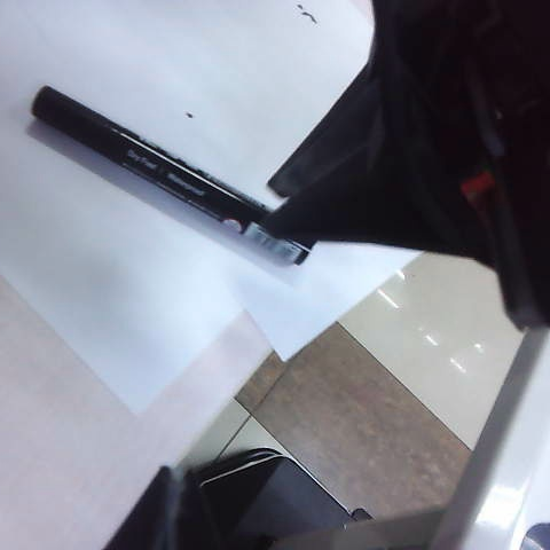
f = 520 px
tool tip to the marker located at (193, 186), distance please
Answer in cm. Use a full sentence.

The Euclidean distance from the gripper fingertips to the marker located at (193, 186) is 15.8cm.

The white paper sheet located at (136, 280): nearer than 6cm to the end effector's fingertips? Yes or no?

No

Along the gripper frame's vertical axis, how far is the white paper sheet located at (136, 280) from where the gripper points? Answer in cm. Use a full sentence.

In gripper coordinates, the vertical correction needed to align with the white paper sheet located at (136, 280) is 2.9cm down.

